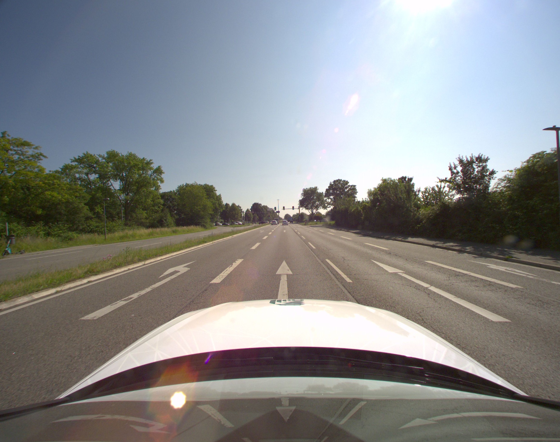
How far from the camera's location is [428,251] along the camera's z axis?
32.4 ft

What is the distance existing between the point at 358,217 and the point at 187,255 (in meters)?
26.6

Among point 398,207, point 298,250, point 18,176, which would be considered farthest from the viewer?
point 18,176

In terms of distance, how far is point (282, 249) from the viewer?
431 inches

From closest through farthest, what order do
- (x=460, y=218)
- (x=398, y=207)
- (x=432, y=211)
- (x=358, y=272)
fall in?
(x=358, y=272) → (x=460, y=218) → (x=432, y=211) → (x=398, y=207)

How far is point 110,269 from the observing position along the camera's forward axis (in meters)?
6.47

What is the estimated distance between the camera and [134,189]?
5124cm

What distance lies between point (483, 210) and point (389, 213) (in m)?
10.3

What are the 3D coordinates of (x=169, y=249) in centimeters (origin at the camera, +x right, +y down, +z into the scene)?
(-575, 148, 1056)

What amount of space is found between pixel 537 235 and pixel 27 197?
149 ft

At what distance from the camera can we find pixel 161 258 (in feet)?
28.3

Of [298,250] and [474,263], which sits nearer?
[474,263]

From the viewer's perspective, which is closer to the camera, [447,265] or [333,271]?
[333,271]

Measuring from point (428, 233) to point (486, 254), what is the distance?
7302mm

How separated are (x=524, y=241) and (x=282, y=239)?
13289mm

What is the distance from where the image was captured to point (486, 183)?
42.1 ft

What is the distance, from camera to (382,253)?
31.6 feet

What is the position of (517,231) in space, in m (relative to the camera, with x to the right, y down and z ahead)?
(11.02, 0.54, 9.89)

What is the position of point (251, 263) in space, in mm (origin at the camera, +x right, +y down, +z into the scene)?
(-1163, 1543, 7449)

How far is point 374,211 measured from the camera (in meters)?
26.9

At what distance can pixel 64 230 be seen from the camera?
28.3 metres

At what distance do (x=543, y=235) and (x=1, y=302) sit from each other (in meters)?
17.4

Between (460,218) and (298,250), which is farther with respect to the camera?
(460,218)
